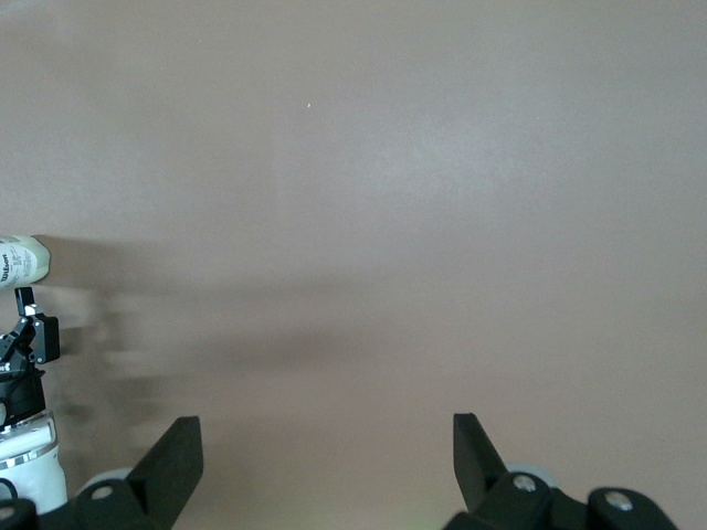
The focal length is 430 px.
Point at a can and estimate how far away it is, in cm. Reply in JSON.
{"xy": [23, 261], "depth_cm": 57.3}
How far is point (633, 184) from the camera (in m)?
0.592
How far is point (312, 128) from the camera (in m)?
0.593
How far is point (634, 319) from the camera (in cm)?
61.7
